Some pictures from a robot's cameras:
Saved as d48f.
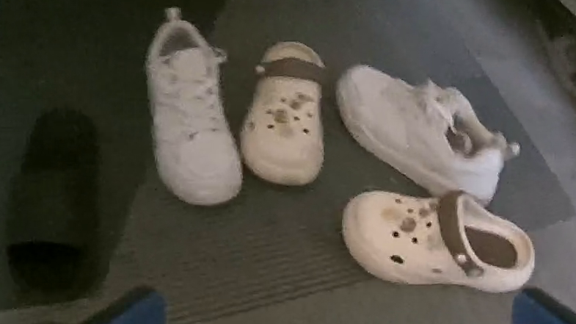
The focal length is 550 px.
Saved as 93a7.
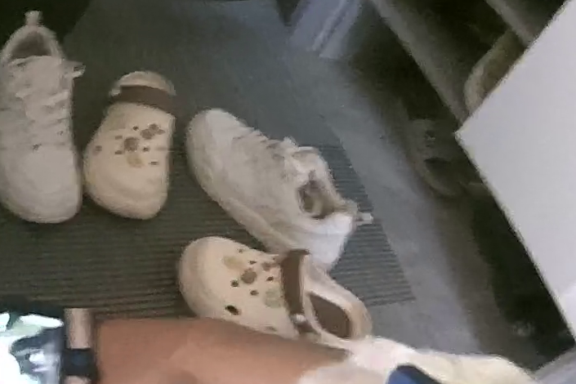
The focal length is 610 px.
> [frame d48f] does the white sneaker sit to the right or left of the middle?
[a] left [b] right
[a] left
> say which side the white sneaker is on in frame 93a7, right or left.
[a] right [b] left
[b] left
